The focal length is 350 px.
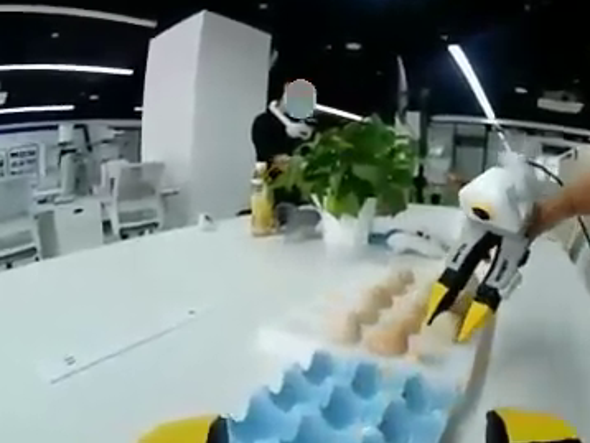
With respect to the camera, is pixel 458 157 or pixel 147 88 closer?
pixel 147 88

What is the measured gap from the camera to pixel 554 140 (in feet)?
13.870

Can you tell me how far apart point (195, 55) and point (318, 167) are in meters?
2.909

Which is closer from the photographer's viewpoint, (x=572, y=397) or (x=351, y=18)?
(x=572, y=397)

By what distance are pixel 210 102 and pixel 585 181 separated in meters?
3.374

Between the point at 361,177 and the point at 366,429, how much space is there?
639mm

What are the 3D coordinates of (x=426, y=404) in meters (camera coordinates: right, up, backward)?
(0.106, -0.152, -0.247)

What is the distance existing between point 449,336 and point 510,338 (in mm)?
130

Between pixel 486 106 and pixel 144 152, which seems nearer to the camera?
pixel 144 152

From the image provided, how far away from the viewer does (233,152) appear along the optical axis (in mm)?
3549

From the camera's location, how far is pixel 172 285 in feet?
2.003

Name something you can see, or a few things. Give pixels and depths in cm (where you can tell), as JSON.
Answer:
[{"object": "potted plant", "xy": [348, 168], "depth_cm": 79.8}, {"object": "white tray", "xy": [373, 321], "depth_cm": 39.2}, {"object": "thin white strip", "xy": [126, 343], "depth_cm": 39.6}, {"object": "big white round table", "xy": [10, 397]}, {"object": "bottle", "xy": [262, 200], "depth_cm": 102.0}]

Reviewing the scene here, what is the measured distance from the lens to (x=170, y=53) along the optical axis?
3.318 metres

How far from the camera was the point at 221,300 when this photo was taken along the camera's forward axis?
54.7 cm

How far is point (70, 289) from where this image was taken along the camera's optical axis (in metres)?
0.582

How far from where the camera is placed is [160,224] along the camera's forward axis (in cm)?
292.2

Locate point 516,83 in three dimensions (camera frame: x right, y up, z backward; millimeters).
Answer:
(3192, 2188, -4175)

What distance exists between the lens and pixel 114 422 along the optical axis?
0.823 feet
